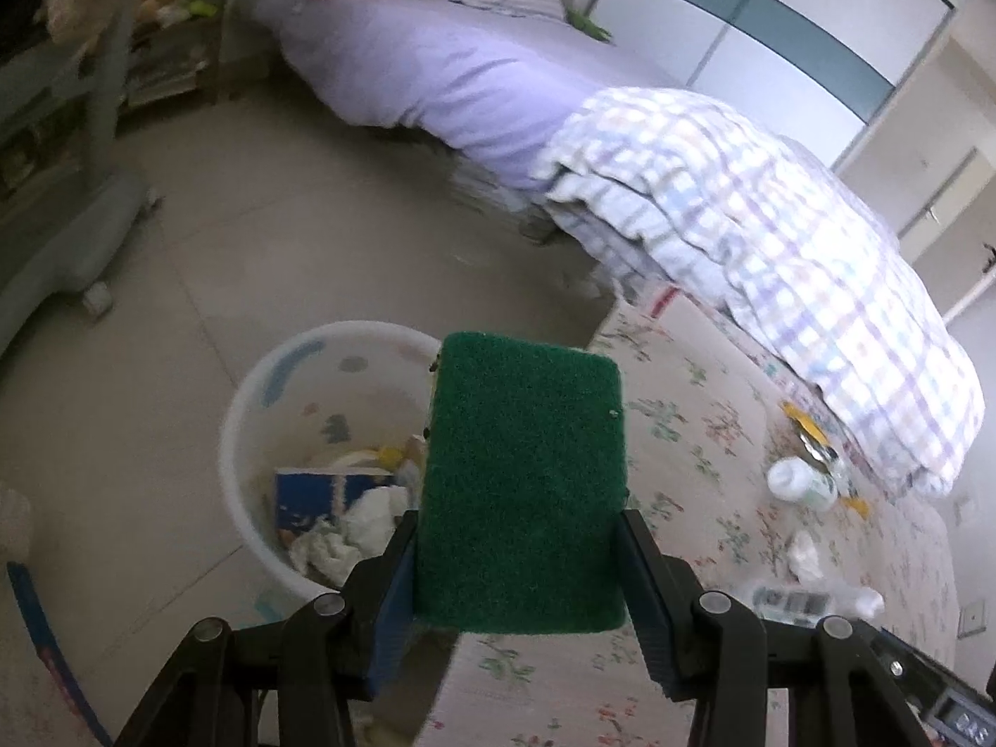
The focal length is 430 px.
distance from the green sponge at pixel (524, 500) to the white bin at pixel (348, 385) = 24.6 cm
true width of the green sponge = 5.8 cm
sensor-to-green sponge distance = 11.8 cm
